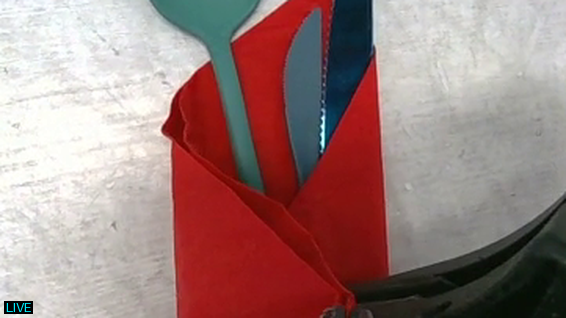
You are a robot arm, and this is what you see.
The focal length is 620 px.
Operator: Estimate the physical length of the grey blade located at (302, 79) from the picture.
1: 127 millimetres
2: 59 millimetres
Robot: 2
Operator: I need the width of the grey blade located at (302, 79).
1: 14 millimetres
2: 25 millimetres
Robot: 1
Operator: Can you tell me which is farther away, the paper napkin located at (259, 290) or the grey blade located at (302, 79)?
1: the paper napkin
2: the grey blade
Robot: 2
